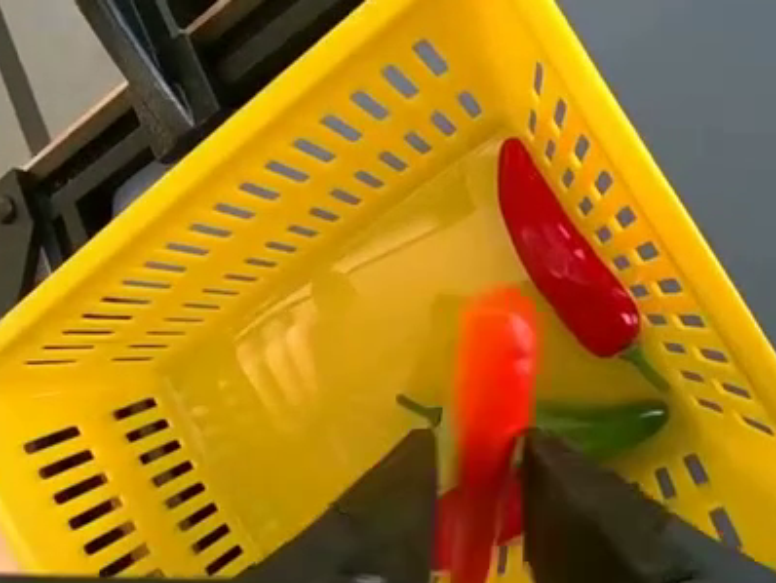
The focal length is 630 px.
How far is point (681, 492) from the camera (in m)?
0.134
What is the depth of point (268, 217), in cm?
13.8
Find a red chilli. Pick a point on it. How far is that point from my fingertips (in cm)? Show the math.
Where the fingertips would meet: pixel (475, 467), depth ~ 11.0 cm
Red chilli: pixel (566, 256), depth ~ 14.0 cm
Ahead = object depth - fingertip depth = 14.0 - 11.0 = 3.0 cm
Right of the fingertips ~ 2.3 cm
Down from the fingertips ~ -4.1 cm
Total distance = sqrt(ahead**2 + right**2 + down**2) = sqrt(3.0**2 + 2.3**2 + (-4.1)**2) = 5.6 cm
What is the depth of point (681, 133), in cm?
14.1
